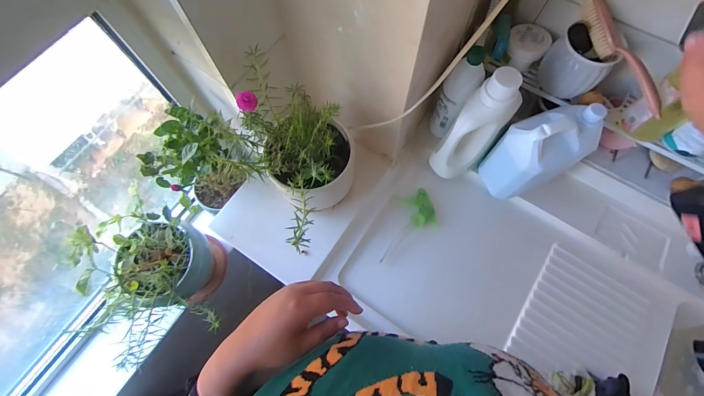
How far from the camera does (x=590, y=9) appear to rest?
21.10 inches

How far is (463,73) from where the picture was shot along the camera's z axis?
59.4 centimetres

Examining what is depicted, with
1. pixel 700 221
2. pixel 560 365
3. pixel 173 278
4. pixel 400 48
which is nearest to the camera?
pixel 700 221

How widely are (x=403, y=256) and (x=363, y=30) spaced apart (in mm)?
432

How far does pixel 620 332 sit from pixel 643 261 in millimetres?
158

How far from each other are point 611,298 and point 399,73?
0.639m

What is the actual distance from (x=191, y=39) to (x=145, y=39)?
0.093 meters

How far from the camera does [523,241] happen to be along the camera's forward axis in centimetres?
66.7

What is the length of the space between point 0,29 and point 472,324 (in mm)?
837

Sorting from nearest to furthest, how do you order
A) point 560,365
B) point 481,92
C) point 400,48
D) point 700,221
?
point 700,221
point 400,48
point 481,92
point 560,365

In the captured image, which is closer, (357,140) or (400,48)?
(400,48)

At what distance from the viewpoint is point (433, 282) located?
0.646 metres

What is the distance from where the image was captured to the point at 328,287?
1.283 feet

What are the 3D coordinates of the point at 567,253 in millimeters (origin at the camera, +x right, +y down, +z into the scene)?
(463, 120, 673)

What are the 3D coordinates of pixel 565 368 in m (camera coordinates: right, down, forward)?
(0.399, 0.318, 0.583)

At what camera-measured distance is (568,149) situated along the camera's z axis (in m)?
0.543

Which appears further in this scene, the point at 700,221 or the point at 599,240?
the point at 599,240

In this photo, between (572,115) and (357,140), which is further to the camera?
(357,140)

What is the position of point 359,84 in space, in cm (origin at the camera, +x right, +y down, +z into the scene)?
(1.3, -19.6, 53.9)

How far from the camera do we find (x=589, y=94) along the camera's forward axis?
59.4 centimetres

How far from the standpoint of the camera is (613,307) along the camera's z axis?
644mm

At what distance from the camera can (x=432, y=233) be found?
0.676m

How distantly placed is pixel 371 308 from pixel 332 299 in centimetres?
29.0
